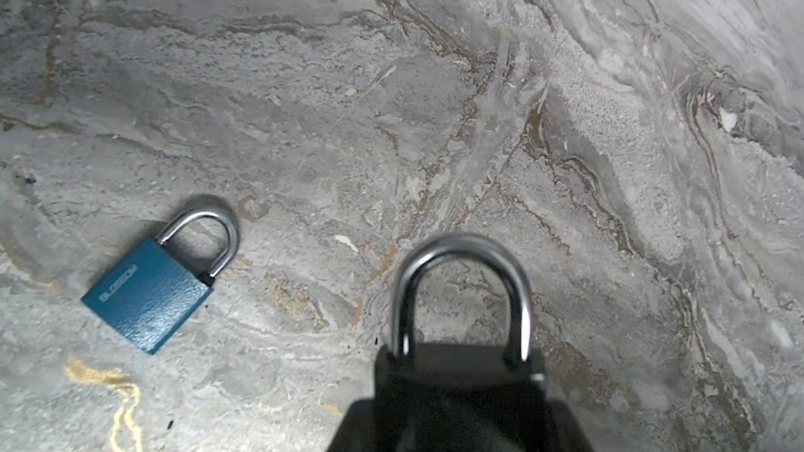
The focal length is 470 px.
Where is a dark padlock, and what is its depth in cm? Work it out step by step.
Position in the image: (458, 396)
Edges: (375, 377), (544, 380)
Apparent span = √((544 - 375)² + (380 - 377)²) = 169 px
Real span ≈ 3.1 cm
Depth = focal length · real span / apparent span = 470 · 3.1 / 169 = 8.6 cm
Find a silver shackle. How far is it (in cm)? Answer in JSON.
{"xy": [402, 335], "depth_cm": 9.1}
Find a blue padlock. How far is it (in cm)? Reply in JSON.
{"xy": [149, 295], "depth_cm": 20.7}
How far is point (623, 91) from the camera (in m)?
0.353
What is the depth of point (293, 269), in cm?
24.6
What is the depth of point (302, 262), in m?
0.248
